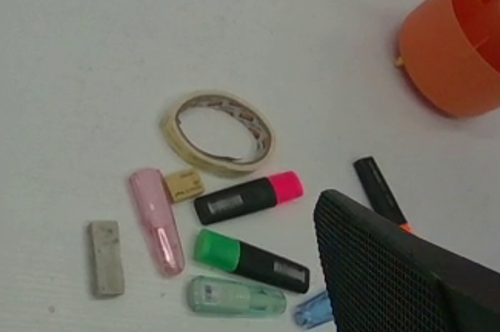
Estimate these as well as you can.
| the small beige eraser at (106, 245) left/right of gripper | left |
| gripper advance to level with the small beige eraser at (106, 245) | 0.153 m |
